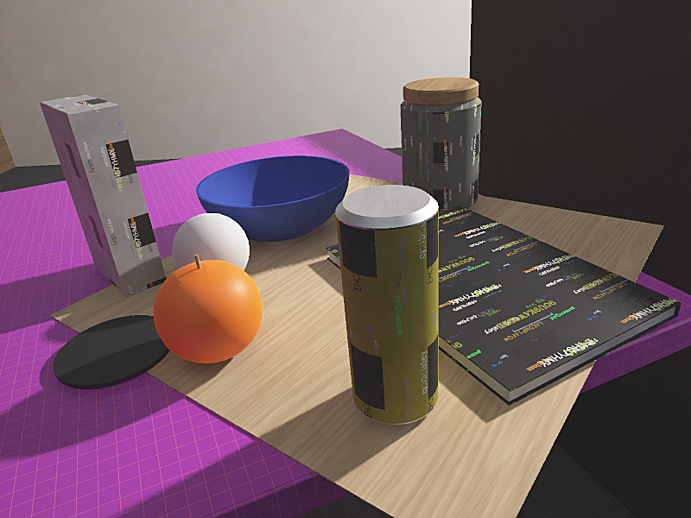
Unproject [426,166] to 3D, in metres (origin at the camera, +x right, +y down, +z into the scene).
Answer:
(0.085, -0.098, 0.556)

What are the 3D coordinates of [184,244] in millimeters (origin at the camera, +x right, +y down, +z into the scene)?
(-135, -12, 441)

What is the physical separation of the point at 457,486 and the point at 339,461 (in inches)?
2.55

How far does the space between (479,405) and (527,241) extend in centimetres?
21.1

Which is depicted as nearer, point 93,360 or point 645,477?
point 93,360

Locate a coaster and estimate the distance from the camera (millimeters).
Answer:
(110,353), 394 millimeters

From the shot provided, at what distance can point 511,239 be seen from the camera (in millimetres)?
489

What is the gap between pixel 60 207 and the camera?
2.329ft

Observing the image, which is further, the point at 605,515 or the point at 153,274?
the point at 605,515

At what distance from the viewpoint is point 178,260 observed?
0.45 meters

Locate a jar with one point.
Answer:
(441, 139)

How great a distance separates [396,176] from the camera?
0.71 meters

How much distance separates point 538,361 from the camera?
33.6 centimetres

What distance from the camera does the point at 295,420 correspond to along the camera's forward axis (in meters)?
0.32

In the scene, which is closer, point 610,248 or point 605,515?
point 610,248

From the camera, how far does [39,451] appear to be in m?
0.32

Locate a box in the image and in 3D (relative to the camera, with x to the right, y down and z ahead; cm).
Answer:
(105,190), at (-19.7, -5.7, 43.5)

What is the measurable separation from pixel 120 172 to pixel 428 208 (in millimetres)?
292

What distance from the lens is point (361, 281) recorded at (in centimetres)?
26.9

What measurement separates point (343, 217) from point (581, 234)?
1.119 feet

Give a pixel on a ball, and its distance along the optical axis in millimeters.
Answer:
[211, 241], 439 millimeters
